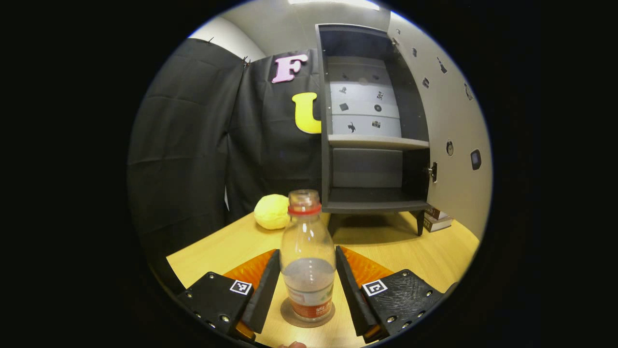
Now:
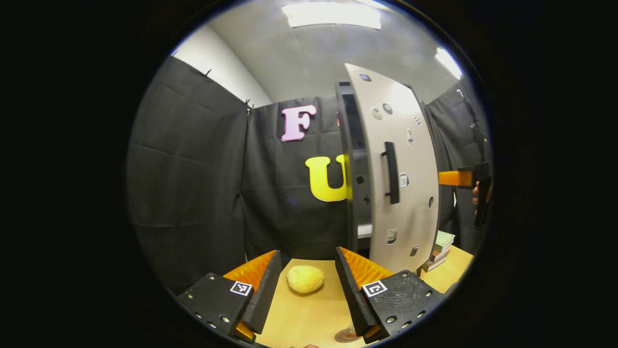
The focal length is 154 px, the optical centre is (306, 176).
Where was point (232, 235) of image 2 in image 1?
[215, 174]
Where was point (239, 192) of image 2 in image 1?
[226, 130]
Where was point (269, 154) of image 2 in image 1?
[258, 95]
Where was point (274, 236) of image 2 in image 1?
[255, 173]
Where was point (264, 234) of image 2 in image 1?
[246, 171]
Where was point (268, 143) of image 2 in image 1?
[259, 85]
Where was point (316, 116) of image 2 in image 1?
[307, 62]
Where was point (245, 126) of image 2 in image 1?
[240, 76]
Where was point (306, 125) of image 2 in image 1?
[296, 69]
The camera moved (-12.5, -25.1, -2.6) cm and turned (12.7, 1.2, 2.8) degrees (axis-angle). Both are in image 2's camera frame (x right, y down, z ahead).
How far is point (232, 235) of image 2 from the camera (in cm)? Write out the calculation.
In image 1: (215, 174)
Lens distortion: too large to triangulate
Depth by eye ≈ 91.2 cm
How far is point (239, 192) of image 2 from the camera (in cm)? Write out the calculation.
In image 1: (226, 130)
Lens distortion: too large to triangulate
Depth by eye ≈ 107.2 cm
